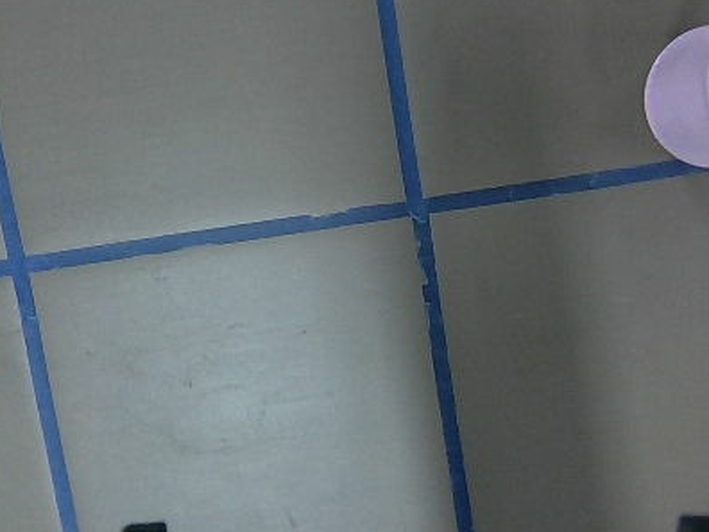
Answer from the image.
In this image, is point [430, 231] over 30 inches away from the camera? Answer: no
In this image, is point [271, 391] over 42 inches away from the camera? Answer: no
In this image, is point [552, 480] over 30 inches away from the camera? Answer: no
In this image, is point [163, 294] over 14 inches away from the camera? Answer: yes
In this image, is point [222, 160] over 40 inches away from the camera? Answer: no
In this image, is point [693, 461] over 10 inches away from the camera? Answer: yes
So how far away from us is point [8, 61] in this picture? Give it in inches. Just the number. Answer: 18.9
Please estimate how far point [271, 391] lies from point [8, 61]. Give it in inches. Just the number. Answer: 9.8
